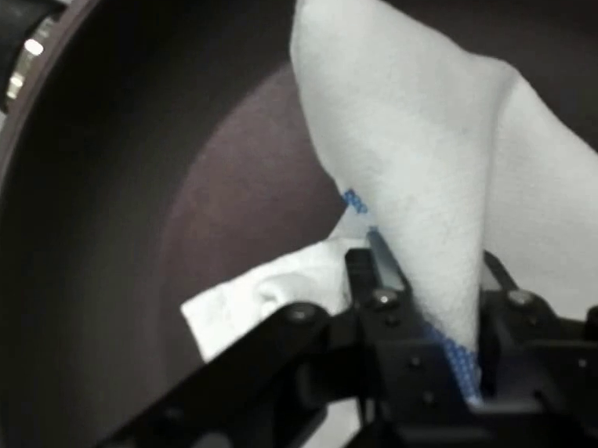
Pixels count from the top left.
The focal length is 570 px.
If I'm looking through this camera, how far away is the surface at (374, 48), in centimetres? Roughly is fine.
About 13 centimetres from the camera.
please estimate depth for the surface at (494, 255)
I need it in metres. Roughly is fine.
It's 0.16 metres away.
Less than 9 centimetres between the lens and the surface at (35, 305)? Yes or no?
No
